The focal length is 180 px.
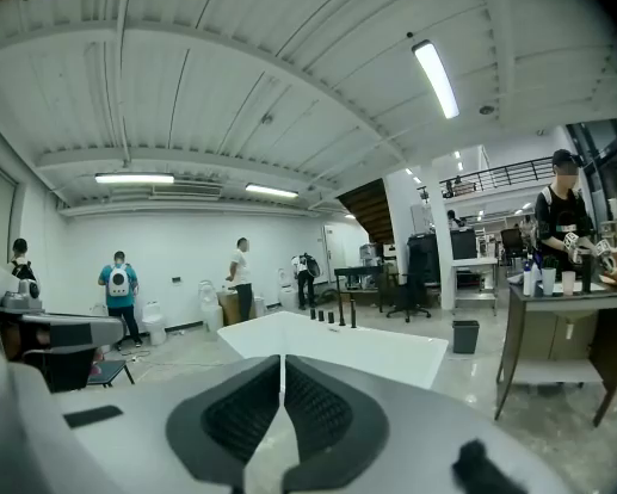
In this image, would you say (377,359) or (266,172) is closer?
(377,359)

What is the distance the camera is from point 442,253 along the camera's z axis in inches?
108.68

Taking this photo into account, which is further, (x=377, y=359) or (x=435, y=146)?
(x=435, y=146)

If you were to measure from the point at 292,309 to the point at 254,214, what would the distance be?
2.670m

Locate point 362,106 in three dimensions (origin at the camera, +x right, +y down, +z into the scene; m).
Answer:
(0.729, -1.811, 2.050)

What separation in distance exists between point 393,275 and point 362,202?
245.4 centimetres

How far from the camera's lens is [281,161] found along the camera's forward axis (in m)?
3.132

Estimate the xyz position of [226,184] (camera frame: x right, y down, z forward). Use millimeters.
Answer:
(-1610, -1291, 3321)

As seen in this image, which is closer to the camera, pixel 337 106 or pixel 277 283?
pixel 337 106

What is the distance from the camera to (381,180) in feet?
13.541

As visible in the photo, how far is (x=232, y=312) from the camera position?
304.1cm

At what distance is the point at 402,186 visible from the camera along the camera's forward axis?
14.602 feet

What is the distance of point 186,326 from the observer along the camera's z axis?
3049mm

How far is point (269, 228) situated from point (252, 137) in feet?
9.044

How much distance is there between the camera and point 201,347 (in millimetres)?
2186

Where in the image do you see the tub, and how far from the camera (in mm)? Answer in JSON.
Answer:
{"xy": [375, 349], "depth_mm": 1022}

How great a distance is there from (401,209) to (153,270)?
5.557 meters

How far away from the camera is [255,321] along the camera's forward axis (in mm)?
1565
